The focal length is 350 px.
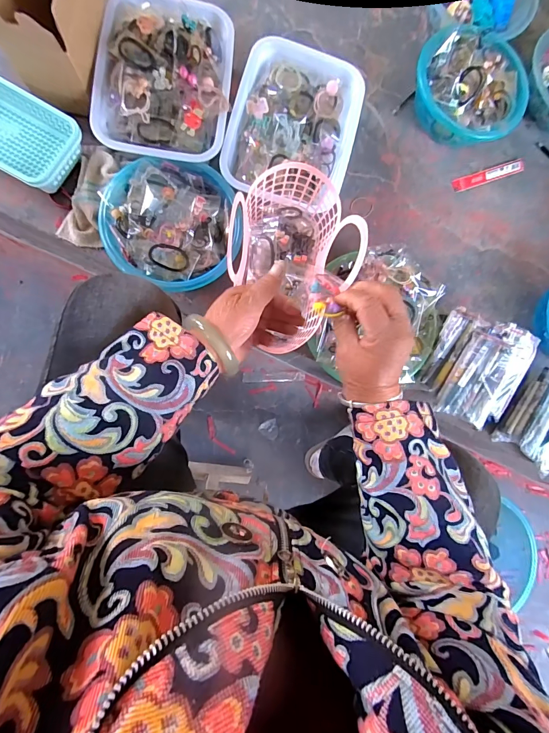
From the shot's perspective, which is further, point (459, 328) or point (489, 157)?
point (489, 157)

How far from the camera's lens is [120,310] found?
34.5cm

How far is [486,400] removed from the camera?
0.603 meters

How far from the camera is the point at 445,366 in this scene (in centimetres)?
63.0

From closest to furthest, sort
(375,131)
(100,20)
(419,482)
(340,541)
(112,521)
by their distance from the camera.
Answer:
(112,521) → (419,482) → (340,541) → (100,20) → (375,131)

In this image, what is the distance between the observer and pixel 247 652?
0.139m

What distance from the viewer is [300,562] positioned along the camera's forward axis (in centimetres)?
25.0

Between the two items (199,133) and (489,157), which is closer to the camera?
(199,133)

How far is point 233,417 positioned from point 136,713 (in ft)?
2.325

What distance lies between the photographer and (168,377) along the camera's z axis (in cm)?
31.4

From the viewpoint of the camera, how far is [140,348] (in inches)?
13.01

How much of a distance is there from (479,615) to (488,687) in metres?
0.067

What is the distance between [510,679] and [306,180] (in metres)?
0.606

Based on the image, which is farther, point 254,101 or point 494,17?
point 494,17

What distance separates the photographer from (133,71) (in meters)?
0.575

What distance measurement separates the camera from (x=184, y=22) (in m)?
0.576

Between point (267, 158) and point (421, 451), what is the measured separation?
21.42 inches

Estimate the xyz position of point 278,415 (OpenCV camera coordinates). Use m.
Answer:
(0.010, 0.117, 0.843)

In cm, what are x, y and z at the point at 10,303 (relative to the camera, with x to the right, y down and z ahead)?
(-57.5, -13.8, 76.7)

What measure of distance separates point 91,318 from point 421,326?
521 mm

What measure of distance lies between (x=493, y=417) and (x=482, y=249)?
347mm

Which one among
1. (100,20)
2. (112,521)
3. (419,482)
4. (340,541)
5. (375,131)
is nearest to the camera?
(112,521)

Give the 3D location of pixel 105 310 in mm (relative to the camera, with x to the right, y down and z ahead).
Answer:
(-163, -54, 341)
